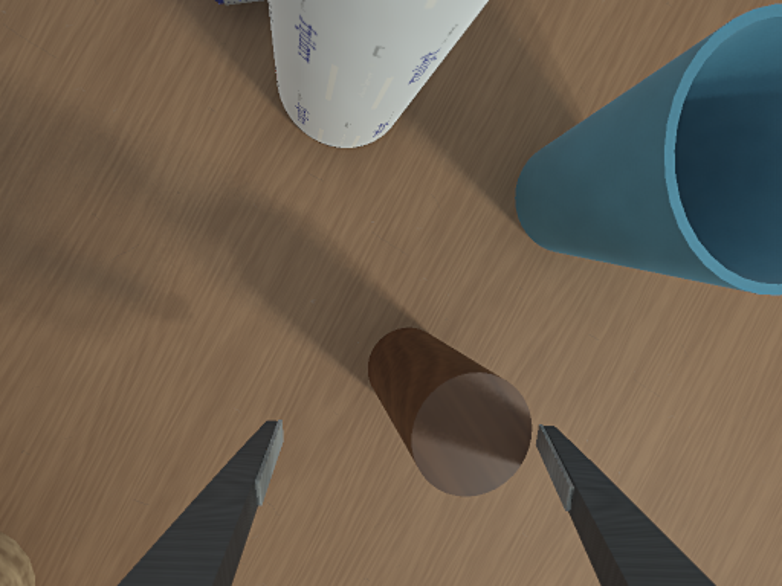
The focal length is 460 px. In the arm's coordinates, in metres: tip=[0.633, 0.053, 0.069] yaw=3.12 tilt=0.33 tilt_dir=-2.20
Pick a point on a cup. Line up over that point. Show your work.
Cup: at (718, 168)
Spot straight below the gripper: (377, 380)
Offset right in the image ~ 0.117 m
Offset up in the image ~ 0.093 m
Image right, in the arm's axes = (cos(yaw), sin(yaw)) = (cos(3.12), sin(3.12)) = (-1.000, 0.022)
Image up, in the arm's axes = (-sin(yaw), cos(yaw)) = (-0.022, -1.000)
Move = offset right * image right + offset up * image up = 0.117 * (-1.000, 0.022) + 0.093 * (-0.022, -1.000) = (-0.119, -0.090) m
Goal = tip + move = (0.633, 0.053) + (-0.119, -0.090) = (0.514, -0.037) m
Distance to move = sqrt((-0.119)**2 + (-0.090)**2) = 0.149 m
Lined up already (within 0.02 m)? 0.149 >= 0.02, so no
